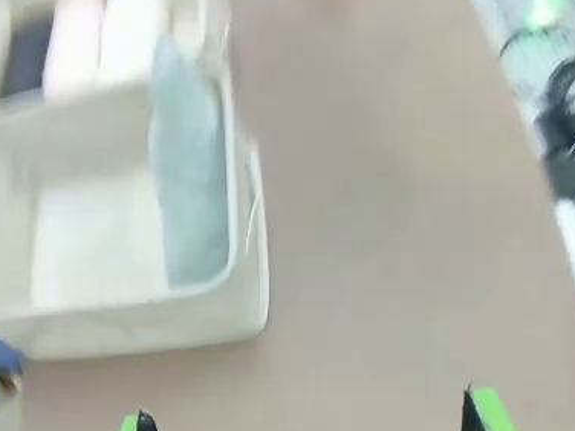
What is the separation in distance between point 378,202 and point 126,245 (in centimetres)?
27.3

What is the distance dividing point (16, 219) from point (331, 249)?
353mm

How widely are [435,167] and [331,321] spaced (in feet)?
0.656

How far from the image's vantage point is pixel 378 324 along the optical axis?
51.9 cm

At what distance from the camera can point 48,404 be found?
52.5cm

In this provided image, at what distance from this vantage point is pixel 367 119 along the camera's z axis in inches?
24.21

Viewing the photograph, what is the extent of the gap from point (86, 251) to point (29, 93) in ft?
0.672

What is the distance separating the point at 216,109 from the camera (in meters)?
0.484

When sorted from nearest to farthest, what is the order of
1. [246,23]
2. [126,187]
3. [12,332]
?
[12,332] → [126,187] → [246,23]

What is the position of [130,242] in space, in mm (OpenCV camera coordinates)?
(-170, 28, 584)

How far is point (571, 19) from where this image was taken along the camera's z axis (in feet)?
2.642

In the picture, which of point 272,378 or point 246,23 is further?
point 246,23

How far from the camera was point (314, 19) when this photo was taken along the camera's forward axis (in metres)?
0.687

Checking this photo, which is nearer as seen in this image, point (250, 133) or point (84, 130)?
point (84, 130)

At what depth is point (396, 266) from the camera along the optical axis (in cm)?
54.1

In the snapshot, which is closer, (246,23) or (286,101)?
(286,101)

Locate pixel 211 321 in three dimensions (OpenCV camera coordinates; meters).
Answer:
(-0.066, 0.093, 0.476)

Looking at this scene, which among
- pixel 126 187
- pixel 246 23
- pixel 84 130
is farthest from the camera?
pixel 246 23

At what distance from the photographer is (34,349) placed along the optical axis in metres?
0.519

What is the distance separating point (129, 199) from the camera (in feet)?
1.987

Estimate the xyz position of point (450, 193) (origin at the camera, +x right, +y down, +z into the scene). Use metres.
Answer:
(0.171, -0.025, 0.565)

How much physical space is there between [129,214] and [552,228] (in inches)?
17.98

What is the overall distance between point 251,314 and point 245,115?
9.80 inches
